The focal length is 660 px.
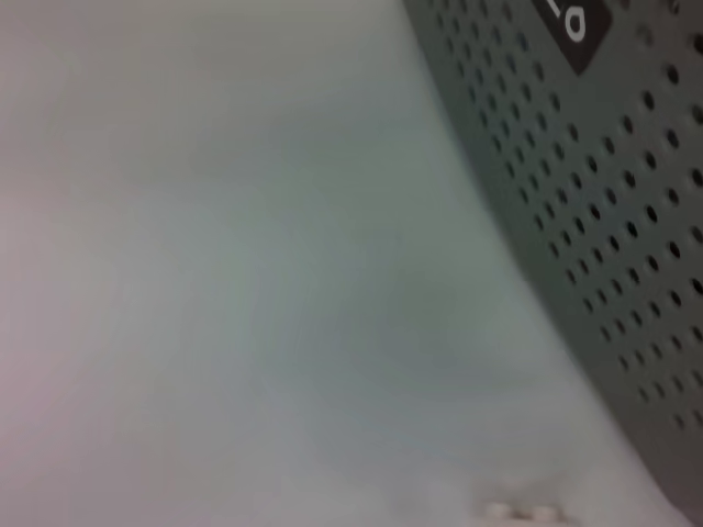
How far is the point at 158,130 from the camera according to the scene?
274 millimetres

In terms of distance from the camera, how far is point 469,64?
0.22 metres

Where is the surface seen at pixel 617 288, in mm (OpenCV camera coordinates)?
(73, 7, 190)

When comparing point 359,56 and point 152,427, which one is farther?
point 359,56

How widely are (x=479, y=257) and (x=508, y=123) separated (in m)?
0.07

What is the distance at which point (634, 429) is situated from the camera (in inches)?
8.57

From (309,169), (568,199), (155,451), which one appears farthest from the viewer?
(309,169)

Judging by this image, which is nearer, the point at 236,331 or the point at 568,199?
the point at 568,199

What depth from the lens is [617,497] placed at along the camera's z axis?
241mm

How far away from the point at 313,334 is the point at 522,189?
94 mm

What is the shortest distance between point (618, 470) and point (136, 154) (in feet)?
0.72

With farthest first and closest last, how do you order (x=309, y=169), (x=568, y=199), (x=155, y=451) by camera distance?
(x=309, y=169) → (x=155, y=451) → (x=568, y=199)

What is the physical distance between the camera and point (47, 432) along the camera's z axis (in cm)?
23.4

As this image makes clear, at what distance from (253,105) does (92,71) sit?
0.07 meters

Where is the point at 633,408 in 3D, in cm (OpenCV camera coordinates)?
(8.6, 4.5, 21.1)

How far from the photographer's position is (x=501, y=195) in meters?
0.24

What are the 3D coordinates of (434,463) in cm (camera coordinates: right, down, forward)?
(2.7, 7.2, 24.0)

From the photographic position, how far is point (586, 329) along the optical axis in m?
0.22

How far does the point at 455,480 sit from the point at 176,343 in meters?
0.11

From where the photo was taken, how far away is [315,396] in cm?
24.5

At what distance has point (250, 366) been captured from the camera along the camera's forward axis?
0.25m

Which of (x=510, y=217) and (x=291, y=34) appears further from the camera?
(x=291, y=34)

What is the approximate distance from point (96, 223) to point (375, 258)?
4.31 inches
